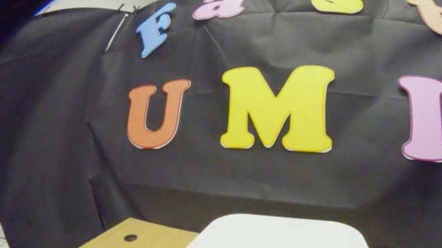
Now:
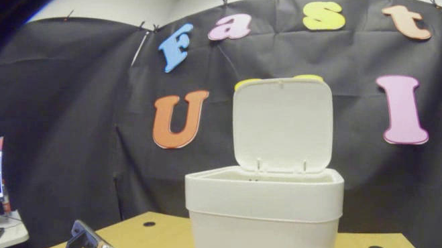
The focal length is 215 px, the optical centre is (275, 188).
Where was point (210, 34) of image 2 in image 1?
[196, 13]
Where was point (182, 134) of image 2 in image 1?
[160, 132]
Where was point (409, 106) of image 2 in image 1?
[434, 116]
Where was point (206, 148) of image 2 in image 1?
[188, 149]
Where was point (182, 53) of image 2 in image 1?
[162, 35]
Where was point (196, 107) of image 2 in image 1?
[175, 100]
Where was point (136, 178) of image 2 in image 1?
[113, 181]
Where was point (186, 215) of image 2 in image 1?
[172, 226]
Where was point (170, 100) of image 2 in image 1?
[145, 90]
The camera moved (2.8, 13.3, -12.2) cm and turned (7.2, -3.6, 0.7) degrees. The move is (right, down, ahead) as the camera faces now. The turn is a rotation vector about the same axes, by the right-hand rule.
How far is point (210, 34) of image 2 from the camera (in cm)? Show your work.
Match in image 1: (196, 13)
Lens distortion: too large to triangulate
Depth by eye ≈ 78.6 cm
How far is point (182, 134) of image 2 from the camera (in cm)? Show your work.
Match in image 1: (160, 132)
Lens distortion: too large to triangulate
Depth by eye ≈ 87.1 cm
